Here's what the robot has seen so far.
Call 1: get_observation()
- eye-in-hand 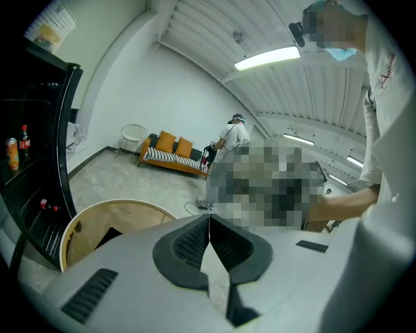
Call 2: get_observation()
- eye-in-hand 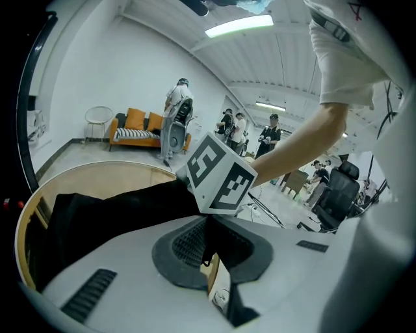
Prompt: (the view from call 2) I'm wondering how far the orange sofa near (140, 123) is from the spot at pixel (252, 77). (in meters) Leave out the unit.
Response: 3.44

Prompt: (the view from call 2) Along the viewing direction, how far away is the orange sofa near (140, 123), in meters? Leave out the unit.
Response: 1.70

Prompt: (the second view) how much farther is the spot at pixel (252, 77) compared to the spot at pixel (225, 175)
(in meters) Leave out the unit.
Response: 2.25

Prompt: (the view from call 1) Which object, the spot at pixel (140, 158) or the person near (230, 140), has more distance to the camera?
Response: spot at pixel (140, 158)

